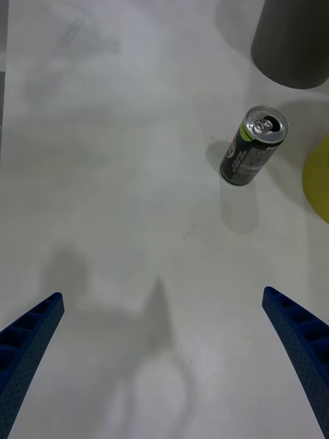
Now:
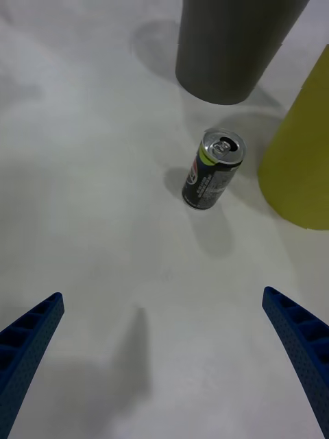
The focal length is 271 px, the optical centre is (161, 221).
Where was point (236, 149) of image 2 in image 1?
[278, 129]
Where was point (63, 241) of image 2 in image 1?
[103, 182]
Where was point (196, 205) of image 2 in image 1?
[230, 179]
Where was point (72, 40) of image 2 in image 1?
[158, 1]
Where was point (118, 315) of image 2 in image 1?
[132, 253]
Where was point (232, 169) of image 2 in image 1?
[267, 148]
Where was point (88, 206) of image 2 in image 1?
[132, 157]
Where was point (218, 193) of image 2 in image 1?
[252, 171]
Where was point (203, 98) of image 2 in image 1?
[272, 78]
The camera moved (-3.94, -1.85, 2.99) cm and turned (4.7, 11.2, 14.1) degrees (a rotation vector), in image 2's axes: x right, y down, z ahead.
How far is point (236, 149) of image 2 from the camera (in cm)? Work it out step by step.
Match in image 1: (278, 129)
Lens distortion: small
Without the rotation = (278, 129) rotated by (-4.7, -11.2, -14.1) degrees = (197, 140)
Disparity in x = 197 - 236 = -39 px
Pixels from centre = 197 - 161 = 36 px
Depth = (focal length * move right - pixels from centre * move ahead) / disparity = (271 * (-3.94) - 36 * 2.99) / (-39) = (-1067.74 - 107.64) / (-39) = -1175.38 / (-39) = 30.1 cm
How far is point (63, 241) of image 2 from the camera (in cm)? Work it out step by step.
Match in image 1: (103, 182)
Lens distortion: small
Without the rotation = (103, 182) rotated by (-4.7, -11.2, -14.1) degrees = (40, 225)
Disparity in x = 40 - 63 = -23 px
Pixels from centre = 40 - 161 = -121 px
Depth = (focal length * move right - pixels from centre * move ahead) / disparity = (271 * (-3.94) - (-121) * 2.99) / (-23) = (-1067.74 - (-361.79)) / (-23) = -705.95 / (-23) = 30.7 cm
